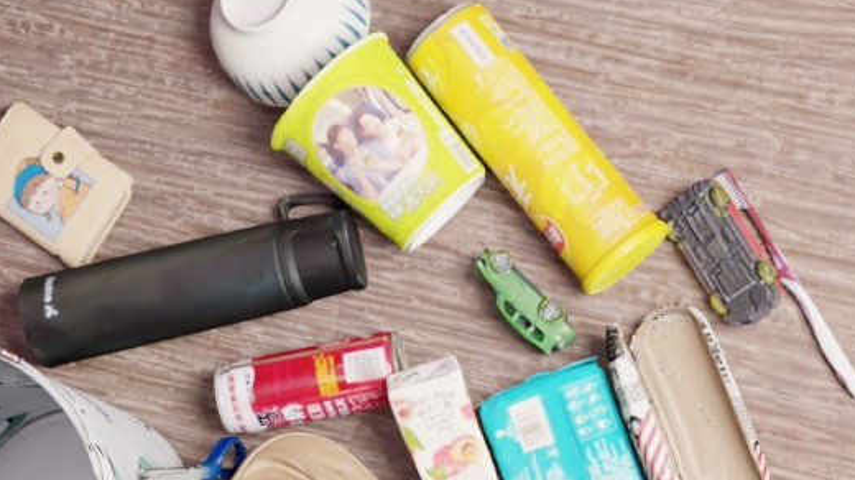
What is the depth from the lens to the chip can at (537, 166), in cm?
105.4
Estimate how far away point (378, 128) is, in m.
1.000
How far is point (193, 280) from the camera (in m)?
1.060
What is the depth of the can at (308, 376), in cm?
107.7
